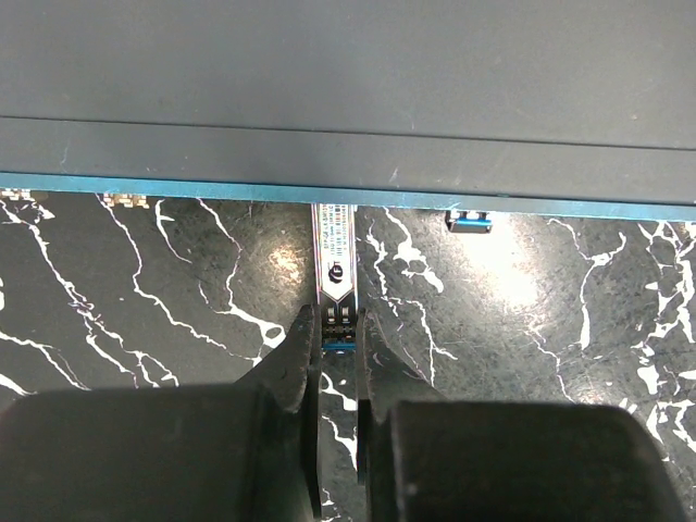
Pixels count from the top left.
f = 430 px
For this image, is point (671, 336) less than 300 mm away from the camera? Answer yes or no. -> Yes.
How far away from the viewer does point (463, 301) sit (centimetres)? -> 17.7 cm.
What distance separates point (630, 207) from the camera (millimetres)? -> 124 mm.
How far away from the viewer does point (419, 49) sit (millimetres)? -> 115 mm.
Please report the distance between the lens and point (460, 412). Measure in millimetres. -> 41 mm.
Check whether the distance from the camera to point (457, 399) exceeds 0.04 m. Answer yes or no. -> Yes.
